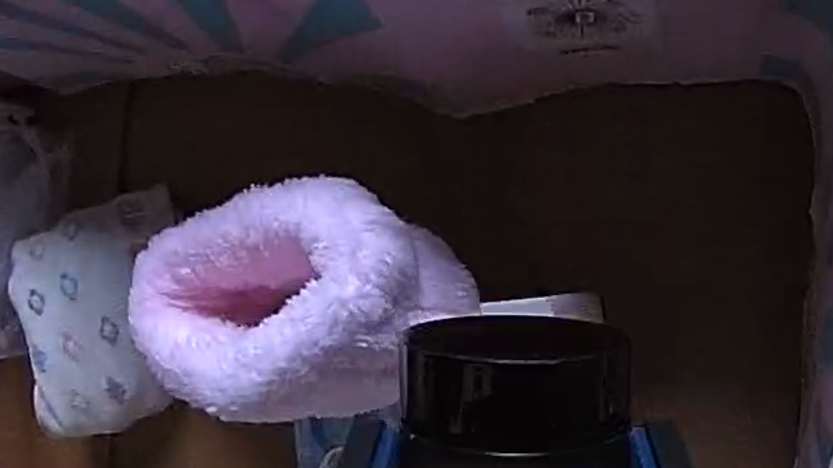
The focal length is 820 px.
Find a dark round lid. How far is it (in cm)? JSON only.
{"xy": [509, 387], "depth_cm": 10.1}
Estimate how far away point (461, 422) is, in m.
0.103
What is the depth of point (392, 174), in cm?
23.2
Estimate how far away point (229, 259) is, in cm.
17.2
